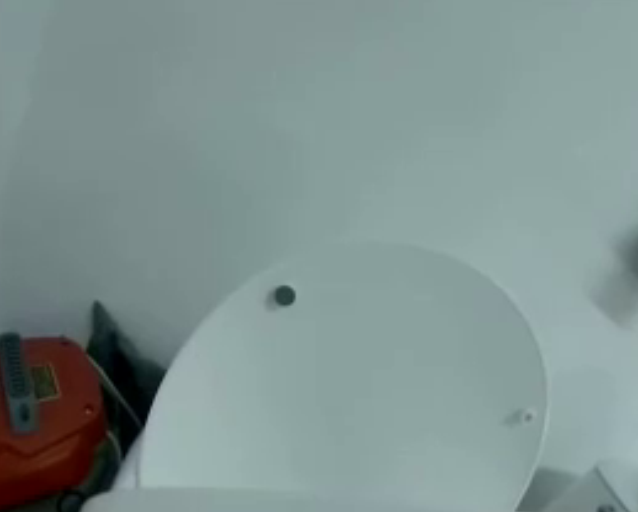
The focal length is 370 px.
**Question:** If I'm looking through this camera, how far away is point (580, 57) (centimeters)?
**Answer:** approximately 46.1 cm

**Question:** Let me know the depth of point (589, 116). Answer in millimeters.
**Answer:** approximately 481 mm

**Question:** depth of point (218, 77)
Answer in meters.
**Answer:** approximately 0.553 m

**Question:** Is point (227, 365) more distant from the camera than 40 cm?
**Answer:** no

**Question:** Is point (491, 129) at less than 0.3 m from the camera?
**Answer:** no

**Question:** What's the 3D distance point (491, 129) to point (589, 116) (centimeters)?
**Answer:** approximately 16.2 cm

